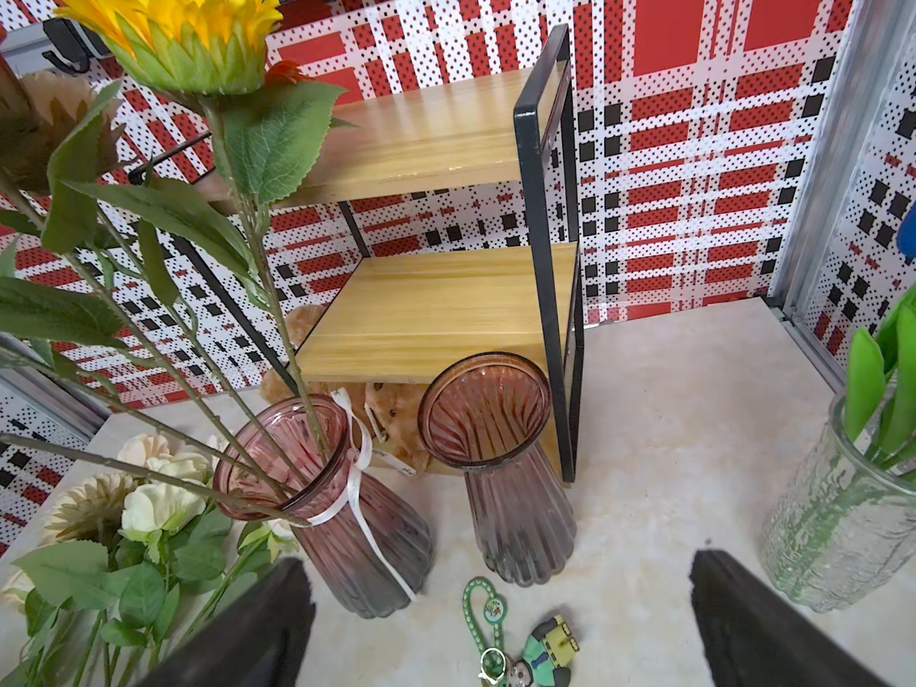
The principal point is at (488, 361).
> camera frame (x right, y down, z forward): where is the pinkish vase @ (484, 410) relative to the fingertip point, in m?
(-0.012, -0.009, 0.233)
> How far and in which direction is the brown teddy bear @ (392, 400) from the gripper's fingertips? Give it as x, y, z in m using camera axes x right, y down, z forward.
(-0.121, -0.003, 0.366)
